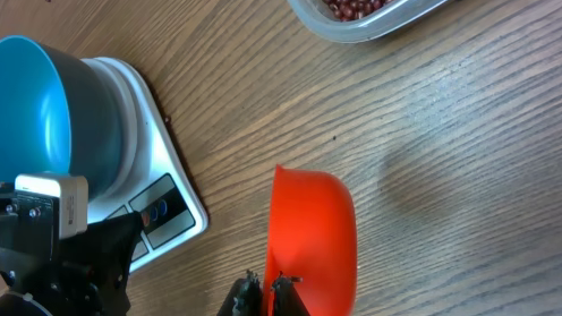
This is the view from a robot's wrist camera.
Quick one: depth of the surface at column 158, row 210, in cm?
35.1
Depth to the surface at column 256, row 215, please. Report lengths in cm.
32.1
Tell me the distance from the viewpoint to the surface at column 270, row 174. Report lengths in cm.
31.2
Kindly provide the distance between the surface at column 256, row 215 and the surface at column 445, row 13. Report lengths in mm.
209
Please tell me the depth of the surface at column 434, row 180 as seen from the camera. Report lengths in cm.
25.0
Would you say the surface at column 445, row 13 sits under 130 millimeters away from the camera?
No
